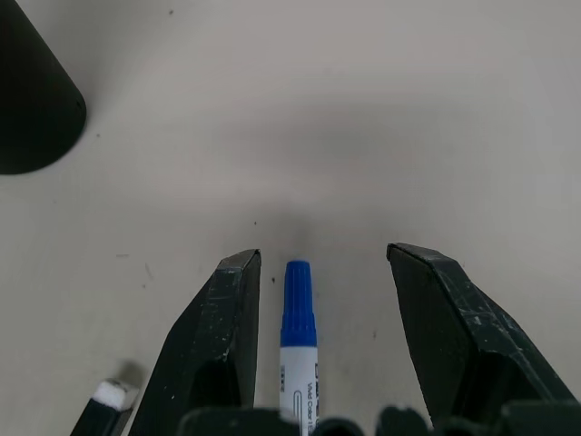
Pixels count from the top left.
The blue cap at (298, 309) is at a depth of 14.3 centimetres.
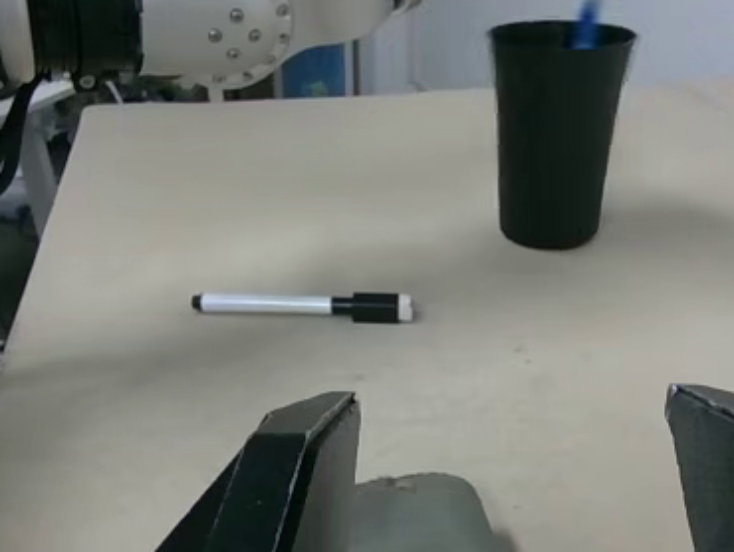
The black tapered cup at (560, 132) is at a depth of 41.3 centimetres.
